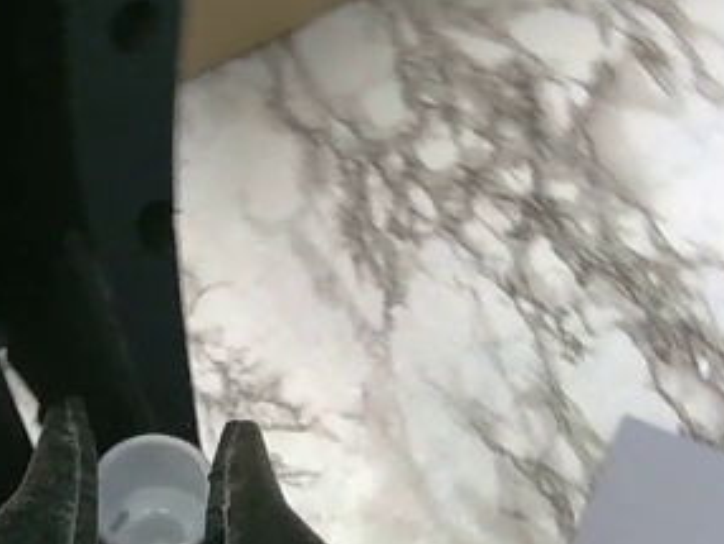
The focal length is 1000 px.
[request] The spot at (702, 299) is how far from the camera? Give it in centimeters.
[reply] 50 centimeters
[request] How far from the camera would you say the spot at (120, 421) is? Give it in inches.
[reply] 6 inches
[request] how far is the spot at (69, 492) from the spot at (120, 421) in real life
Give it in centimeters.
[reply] 5 centimeters
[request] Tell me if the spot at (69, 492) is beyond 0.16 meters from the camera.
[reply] no
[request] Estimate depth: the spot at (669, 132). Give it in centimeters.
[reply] 55 centimeters
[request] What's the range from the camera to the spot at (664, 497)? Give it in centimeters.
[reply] 46 centimeters
